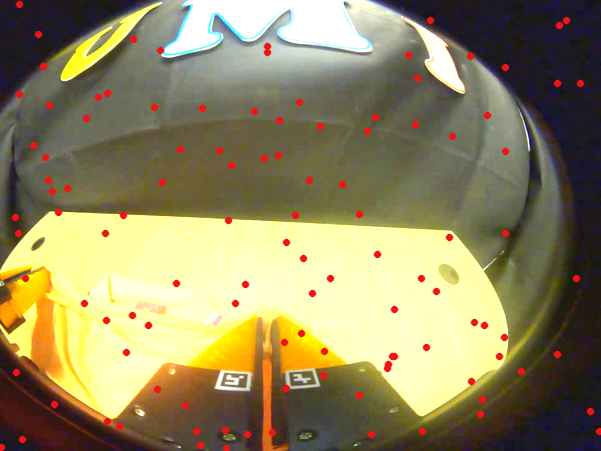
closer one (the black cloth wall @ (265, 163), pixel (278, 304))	Pixel (278, 304)
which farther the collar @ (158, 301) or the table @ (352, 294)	The table
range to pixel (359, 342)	0.162 m
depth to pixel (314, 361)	0.079 m
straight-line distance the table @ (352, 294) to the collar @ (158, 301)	0.223 m
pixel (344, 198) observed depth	0.335 m
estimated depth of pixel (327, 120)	0.257 m
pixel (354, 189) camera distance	0.327 m
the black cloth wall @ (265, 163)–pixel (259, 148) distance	0.028 m
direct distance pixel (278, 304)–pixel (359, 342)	0.099 m
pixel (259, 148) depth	0.269 m
